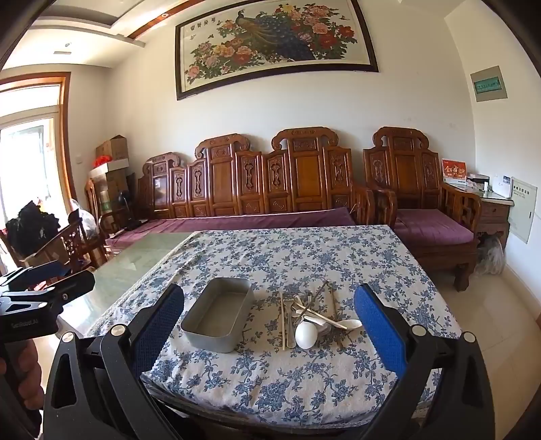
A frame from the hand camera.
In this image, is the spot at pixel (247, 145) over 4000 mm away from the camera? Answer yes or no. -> no
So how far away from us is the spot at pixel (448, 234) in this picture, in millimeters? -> Approximately 859 mm.
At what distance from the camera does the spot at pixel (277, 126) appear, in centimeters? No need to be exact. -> Maybe 154 cm.
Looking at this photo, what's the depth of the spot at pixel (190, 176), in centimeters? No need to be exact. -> The camera is 177 cm from the spot at pixel (190, 176).
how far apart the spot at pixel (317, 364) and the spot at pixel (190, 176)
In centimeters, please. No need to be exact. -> About 181 cm, straight-line.
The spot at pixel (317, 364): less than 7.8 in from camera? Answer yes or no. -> no
